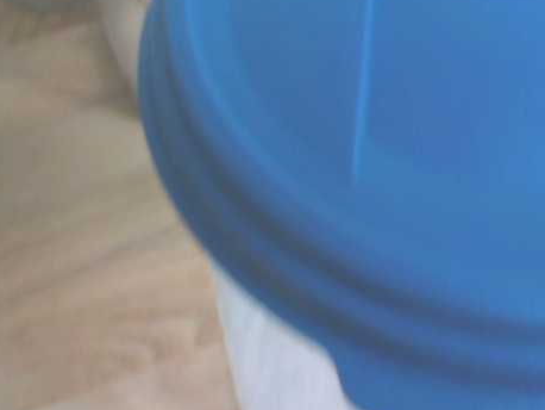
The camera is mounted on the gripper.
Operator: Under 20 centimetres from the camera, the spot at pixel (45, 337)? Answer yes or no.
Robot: No.
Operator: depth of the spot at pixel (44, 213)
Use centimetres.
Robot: 34.6 centimetres.
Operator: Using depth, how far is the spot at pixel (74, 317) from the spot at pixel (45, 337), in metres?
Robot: 0.014 metres.
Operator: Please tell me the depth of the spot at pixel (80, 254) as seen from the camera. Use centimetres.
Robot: 33.7 centimetres.
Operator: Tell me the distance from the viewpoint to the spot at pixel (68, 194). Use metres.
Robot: 0.352 metres.
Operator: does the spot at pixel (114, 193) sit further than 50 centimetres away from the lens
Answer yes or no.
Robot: No.
